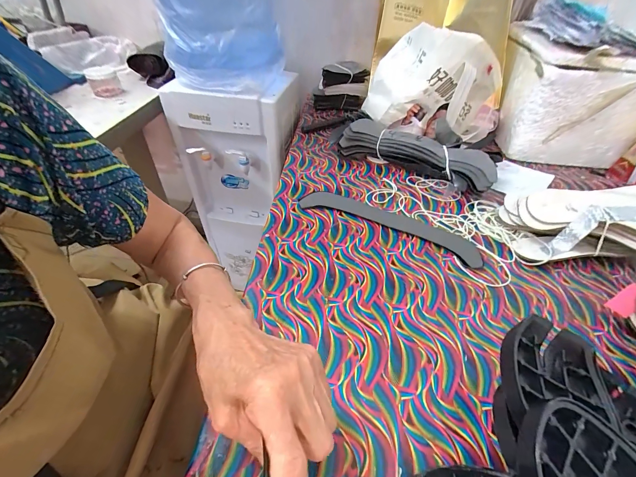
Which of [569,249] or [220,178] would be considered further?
[220,178]

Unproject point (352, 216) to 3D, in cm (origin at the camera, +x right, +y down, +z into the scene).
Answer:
(5.9, -3.8, 49.7)

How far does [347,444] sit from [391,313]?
6.03 inches

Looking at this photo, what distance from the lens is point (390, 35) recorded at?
897mm

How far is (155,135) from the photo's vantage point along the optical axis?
1.112 m

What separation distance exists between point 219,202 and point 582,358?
871mm

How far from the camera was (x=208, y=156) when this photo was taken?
2.446ft

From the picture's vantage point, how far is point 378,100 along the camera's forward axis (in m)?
0.685

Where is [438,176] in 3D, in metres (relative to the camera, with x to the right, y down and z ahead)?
(0.247, -0.127, 0.593)

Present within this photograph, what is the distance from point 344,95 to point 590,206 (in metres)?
0.649

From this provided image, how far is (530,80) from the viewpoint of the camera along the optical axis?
2.119 ft

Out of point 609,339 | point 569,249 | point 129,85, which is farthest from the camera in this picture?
point 129,85

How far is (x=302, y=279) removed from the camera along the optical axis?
1.309ft

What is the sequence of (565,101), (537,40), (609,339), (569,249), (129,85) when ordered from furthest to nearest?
(129,85) → (537,40) → (565,101) → (569,249) → (609,339)

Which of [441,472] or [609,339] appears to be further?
[609,339]

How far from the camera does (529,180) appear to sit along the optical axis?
63.9 cm

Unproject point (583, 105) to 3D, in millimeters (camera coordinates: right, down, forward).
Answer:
(547, -275, 596)

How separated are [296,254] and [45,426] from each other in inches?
11.83

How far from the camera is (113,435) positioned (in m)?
0.324

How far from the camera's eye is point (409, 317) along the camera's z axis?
364 millimetres

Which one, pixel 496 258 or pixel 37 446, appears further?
pixel 496 258

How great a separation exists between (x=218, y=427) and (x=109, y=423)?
0.755 feet

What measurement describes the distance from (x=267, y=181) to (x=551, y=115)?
0.687 meters
